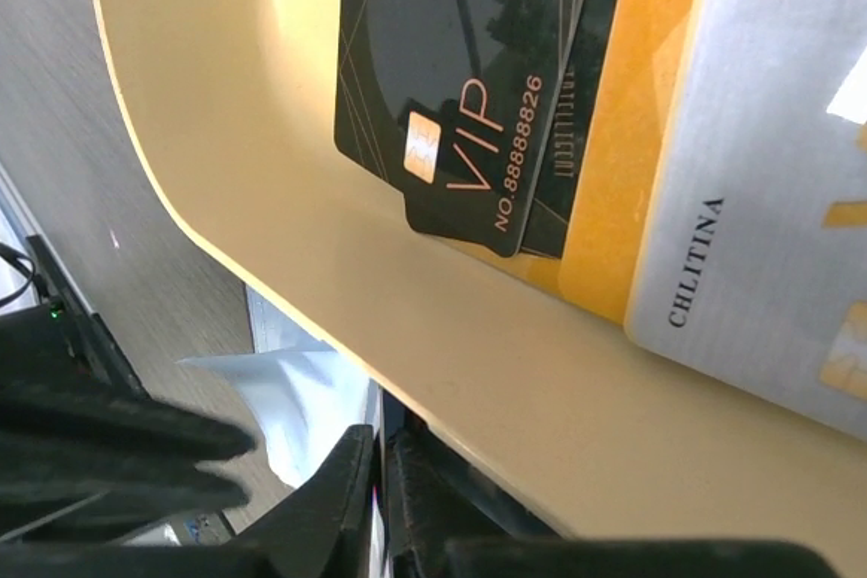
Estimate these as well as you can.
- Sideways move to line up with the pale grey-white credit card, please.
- Estimate: 52 millimetres right.
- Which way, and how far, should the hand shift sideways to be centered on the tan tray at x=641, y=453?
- Best guess: 34 millimetres right.
